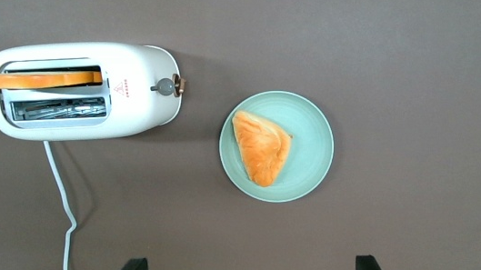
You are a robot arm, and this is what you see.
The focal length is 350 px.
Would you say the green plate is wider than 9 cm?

Yep

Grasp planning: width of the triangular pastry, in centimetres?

9.7

